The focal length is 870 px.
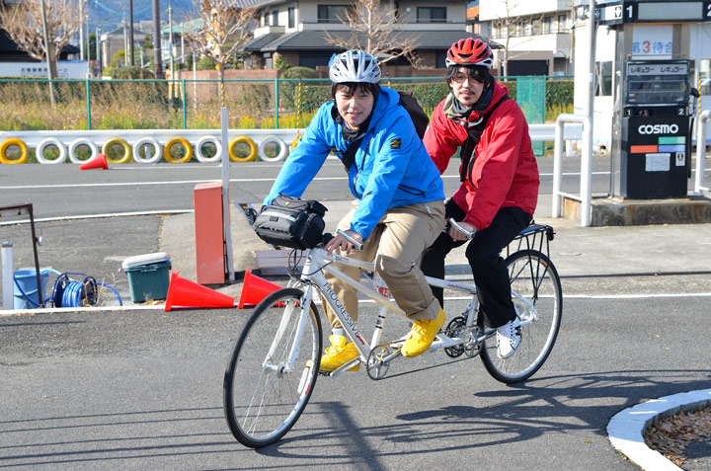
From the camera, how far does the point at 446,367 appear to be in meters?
5.65

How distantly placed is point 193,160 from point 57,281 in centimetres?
1477

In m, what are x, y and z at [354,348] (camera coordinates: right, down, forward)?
(-0.01, 0.61, 4.70)

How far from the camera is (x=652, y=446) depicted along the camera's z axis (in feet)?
14.5

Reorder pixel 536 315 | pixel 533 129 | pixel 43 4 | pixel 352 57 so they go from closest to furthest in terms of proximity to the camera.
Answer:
1. pixel 352 57
2. pixel 536 315
3. pixel 533 129
4. pixel 43 4

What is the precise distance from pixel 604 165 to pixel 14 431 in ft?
57.3

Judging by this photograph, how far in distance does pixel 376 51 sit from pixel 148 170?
24238 millimetres

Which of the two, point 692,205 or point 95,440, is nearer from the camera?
point 95,440

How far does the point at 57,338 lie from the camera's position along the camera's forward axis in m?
6.29

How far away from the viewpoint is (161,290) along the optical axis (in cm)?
777

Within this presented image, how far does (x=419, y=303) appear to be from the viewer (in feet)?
15.1

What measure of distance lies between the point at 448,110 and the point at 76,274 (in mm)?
4854

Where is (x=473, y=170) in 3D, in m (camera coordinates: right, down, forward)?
(0.68, -0.37, 5.00)

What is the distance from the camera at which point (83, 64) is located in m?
66.6

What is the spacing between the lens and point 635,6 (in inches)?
438

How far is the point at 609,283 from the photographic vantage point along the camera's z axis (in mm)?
8070

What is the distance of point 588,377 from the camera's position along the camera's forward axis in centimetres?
546

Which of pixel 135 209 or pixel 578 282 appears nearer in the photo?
pixel 578 282

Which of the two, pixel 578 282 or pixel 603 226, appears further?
pixel 603 226

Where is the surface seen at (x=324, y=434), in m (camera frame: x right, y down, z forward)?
(-0.16, 1.04, 4.51)

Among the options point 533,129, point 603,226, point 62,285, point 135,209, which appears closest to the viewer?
point 62,285

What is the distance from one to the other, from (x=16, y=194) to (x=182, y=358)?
10.8m

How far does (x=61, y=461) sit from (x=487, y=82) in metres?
2.96
